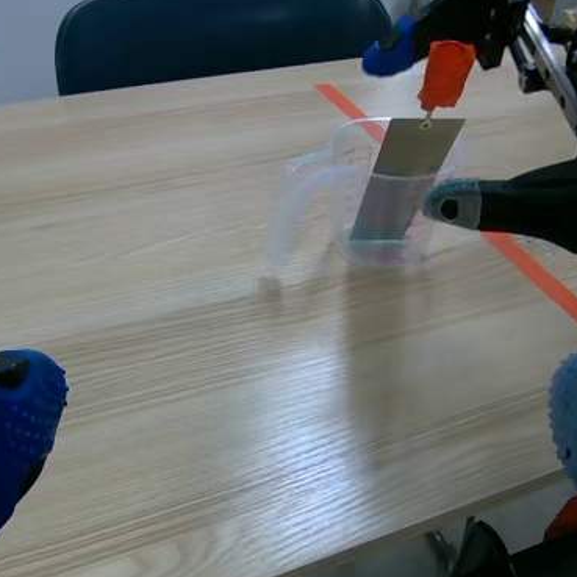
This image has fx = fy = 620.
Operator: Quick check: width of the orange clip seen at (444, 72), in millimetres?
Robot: 22 millimetres
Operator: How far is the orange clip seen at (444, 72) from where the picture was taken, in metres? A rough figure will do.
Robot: 0.31 metres
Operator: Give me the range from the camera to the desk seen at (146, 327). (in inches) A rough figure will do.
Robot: 16 inches
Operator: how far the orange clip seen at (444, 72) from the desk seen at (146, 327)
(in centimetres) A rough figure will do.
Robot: 24 centimetres
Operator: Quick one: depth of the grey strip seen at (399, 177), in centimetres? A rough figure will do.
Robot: 40 centimetres
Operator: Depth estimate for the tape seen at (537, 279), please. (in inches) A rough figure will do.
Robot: 18 inches
